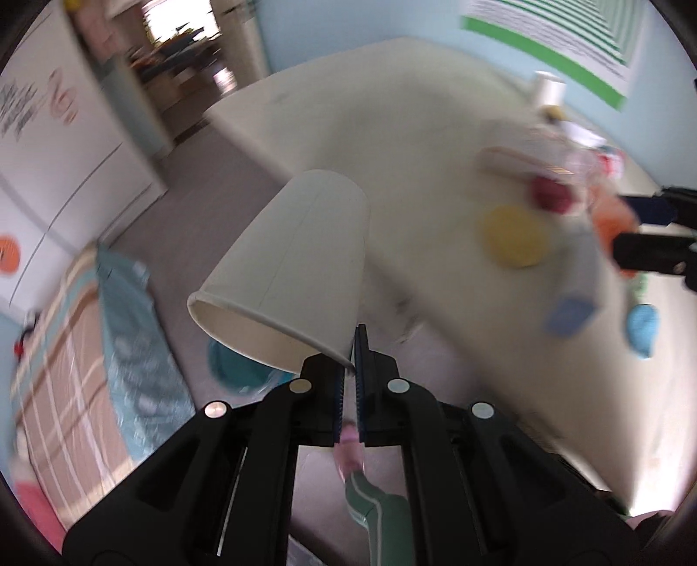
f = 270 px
Give me the depth of point (498, 189). Answer in cm. 26.5 cm.
In this picture, how far from the camera is point (452, 152)? Answer in cm. 29.6 cm.
Point (150, 151) from point (397, 389), distance? Answer in cm. 232.6 cm.
Distance of point (166, 348) from the lens? Answer in cm. 80.7 cm.
How far is point (177, 382) located from point (166, 348)? Answer in cm. 16.4 cm.
At what distance from the camera does point (177, 382) appear? Answer in cm. 72.0 cm.
Which is closer to where the photo was taken from, point (397, 389) or point (150, 151)? Point (397, 389).
Could you estimate how far point (518, 136) is from the camera? Answer in cm. 23.3 cm.
